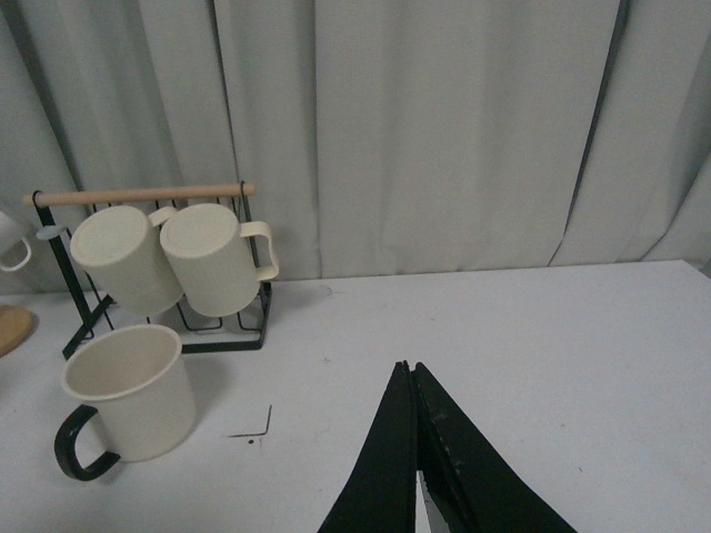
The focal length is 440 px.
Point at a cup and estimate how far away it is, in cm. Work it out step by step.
Position in the image: (127, 378)
Opposite edges: (96, 339), (139, 459)
Apparent size = √((139 - 96)² + (459 - 339)²) = 127 px
Real size ≈ 11.2 cm
Distance from the camera = focal length × real size / apparent size = 440 × 11.2 / 127 = 38.8 cm
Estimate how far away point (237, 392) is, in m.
0.46
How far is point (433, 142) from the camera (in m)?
0.53
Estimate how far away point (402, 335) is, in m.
0.53
